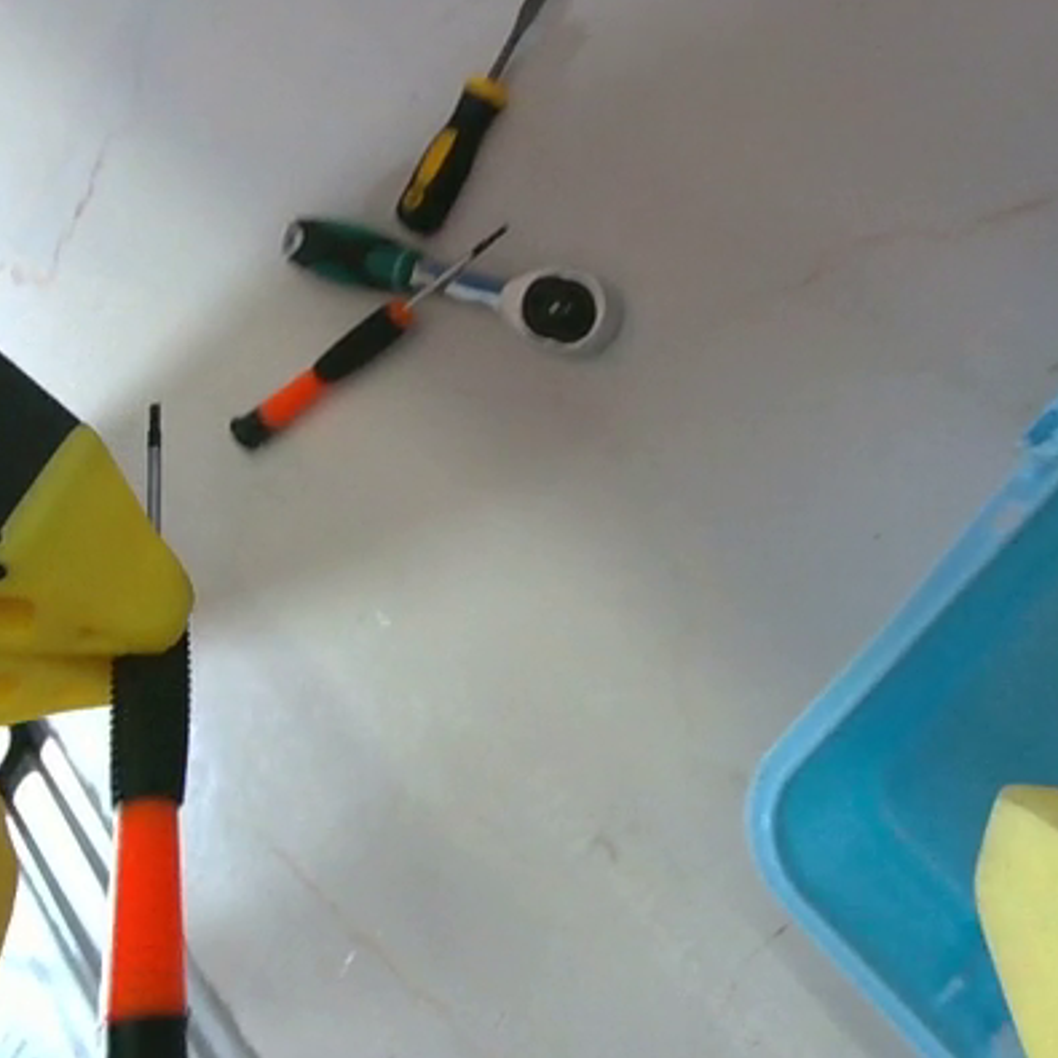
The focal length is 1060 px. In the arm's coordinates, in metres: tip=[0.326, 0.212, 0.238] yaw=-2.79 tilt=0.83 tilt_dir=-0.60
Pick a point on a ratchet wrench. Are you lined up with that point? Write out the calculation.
Ratchet wrench: pixel (561, 309)
Going straight down, the gripper lands at: (939, 717)
Offset right in the picture ≈ -0.107 m
Offset up in the picture ≈ 0.128 m
Picture right, in the arm's axes = (cos(yaw), sin(yaw)) = (cos(-2.79), sin(-2.79)) = (-0.939, -0.344)
Picture up, in the arm's axes = (-sin(yaw), cos(yaw)) = (0.344, -0.939)
Move = offset right × picture right + offset up × picture up = -0.107 × (-0.939, -0.344) + 0.128 × (0.344, -0.939) = (0.145, -0.083) m
Goal = tip + move = (0.326, 0.212) + (0.145, -0.083) = (0.471, 0.129) m
Distance to move = √(0.145² + (-0.083)²) = 0.167 m
Lined up (within 0.02 m)? 0.167 ≥ 0.02, so no
